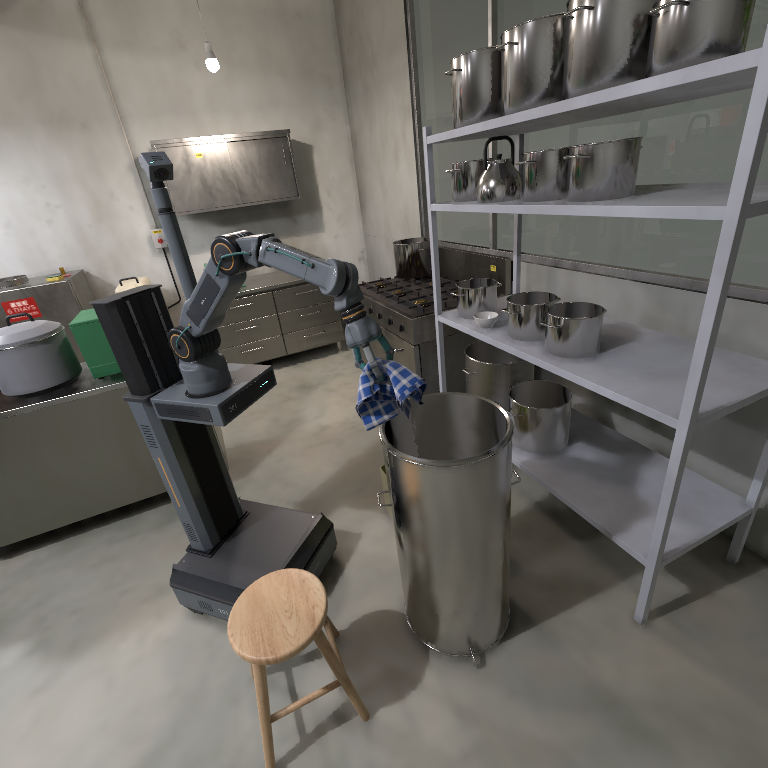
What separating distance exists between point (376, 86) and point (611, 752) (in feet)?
13.83

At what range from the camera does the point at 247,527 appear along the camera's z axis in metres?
1.83

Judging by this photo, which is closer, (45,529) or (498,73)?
(498,73)

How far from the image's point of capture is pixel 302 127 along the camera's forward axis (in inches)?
156.55

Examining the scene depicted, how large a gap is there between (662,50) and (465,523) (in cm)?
128.8

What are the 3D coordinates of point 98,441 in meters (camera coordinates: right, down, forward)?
(-1.431, 0.288, 2.107)

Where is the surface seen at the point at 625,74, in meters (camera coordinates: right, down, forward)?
(0.660, -0.845, 1.148)

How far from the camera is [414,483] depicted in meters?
1.18

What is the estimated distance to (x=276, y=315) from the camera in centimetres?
384.0

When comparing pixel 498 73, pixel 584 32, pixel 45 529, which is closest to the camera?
pixel 584 32

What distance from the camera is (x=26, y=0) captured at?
298.6 cm

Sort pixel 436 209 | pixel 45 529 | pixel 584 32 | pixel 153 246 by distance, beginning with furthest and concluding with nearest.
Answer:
pixel 153 246 > pixel 45 529 > pixel 436 209 > pixel 584 32

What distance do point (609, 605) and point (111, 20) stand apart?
193.35 inches

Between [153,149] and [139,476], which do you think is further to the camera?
[153,149]

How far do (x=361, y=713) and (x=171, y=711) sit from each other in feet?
2.20

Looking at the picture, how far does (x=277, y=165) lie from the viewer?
12.225 ft

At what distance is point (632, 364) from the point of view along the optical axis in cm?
148.7

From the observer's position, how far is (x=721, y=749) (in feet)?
3.88

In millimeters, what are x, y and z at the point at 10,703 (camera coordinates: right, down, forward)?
(-1357, 1161, 1527)

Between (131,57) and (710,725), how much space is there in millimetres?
5084

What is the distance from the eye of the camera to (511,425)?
123.2cm

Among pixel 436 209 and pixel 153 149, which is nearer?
pixel 436 209

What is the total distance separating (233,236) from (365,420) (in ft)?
1.87
